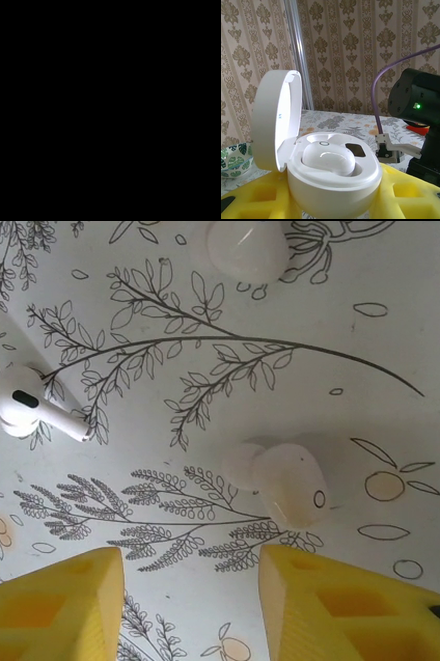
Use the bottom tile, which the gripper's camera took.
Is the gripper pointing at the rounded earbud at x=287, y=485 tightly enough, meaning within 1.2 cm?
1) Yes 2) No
2
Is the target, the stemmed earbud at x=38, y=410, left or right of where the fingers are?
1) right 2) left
2
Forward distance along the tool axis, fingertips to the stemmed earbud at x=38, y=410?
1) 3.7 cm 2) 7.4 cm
1
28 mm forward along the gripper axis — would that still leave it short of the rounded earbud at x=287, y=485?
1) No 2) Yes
1
